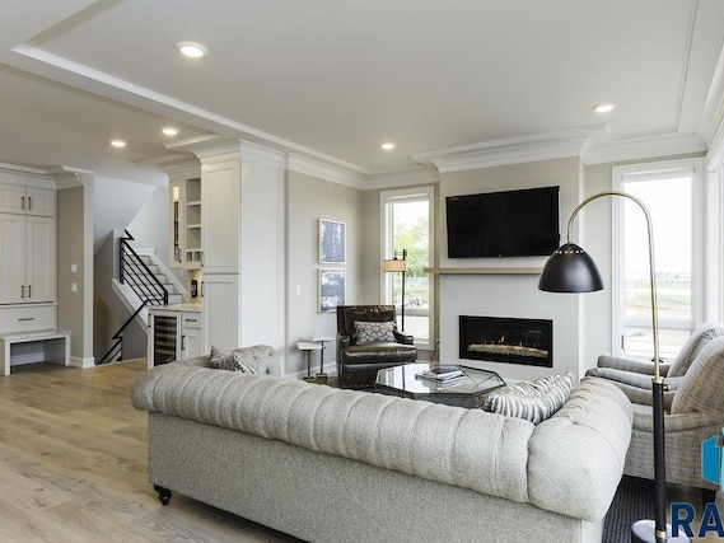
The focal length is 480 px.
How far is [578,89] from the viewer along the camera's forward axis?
3659mm

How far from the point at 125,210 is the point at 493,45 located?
6.82 meters

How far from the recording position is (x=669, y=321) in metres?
4.94

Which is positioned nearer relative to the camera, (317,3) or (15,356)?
(317,3)

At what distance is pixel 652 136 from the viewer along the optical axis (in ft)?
15.8

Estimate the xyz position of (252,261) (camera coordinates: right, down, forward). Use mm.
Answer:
(-1184, -110, 5258)

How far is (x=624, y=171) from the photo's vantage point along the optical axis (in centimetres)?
512

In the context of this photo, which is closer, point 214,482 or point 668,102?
point 214,482

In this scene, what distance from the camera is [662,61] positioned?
125 inches

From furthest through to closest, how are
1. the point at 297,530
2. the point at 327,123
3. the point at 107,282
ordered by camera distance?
1. the point at 107,282
2. the point at 327,123
3. the point at 297,530

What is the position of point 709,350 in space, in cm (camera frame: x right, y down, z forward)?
(203, 46, 275)

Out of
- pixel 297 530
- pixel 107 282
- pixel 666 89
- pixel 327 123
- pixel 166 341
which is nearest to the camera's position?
pixel 297 530

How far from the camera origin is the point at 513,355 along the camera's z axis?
17.5 feet

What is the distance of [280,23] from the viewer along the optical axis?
2.72 meters

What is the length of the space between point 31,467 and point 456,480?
3044 mm

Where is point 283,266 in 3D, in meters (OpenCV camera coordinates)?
(-0.92, -0.06, 5.69)

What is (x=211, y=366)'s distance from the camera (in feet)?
9.53

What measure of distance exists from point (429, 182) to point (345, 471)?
4.93 meters

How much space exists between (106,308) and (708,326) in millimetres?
8705

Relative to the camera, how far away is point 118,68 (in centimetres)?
333

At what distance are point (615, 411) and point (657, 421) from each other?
155mm

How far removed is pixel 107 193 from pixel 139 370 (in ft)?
9.04

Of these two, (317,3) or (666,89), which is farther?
(666,89)
